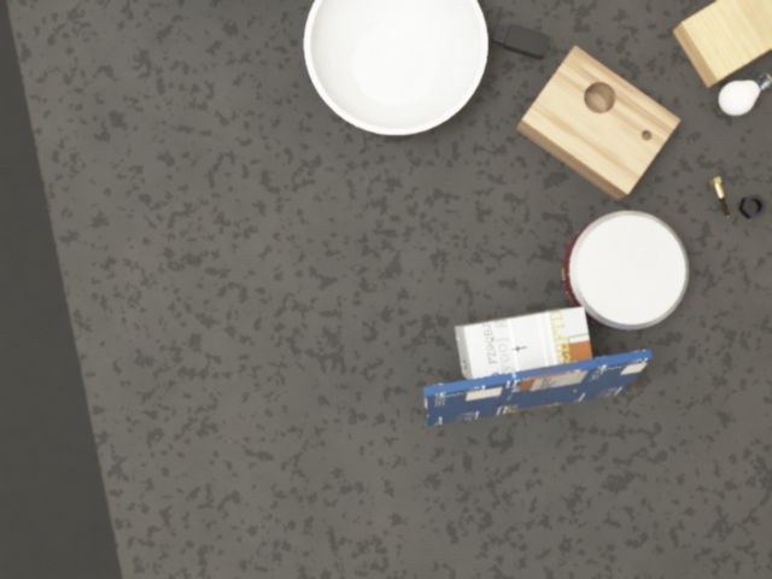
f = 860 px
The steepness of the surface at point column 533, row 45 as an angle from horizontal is 1 degree.
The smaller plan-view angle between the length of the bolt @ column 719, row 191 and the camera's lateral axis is 71 degrees.
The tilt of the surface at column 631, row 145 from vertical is 90 degrees.
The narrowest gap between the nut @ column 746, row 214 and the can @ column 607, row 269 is 6.0 cm.
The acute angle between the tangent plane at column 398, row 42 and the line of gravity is 90 degrees.
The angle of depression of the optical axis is 88 degrees.
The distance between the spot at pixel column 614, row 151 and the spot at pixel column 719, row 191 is 9.1 cm.
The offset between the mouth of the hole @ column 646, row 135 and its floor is 1.2 cm.
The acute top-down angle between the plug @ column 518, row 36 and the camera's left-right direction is 17 degrees.
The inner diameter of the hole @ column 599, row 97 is 2.3 cm.
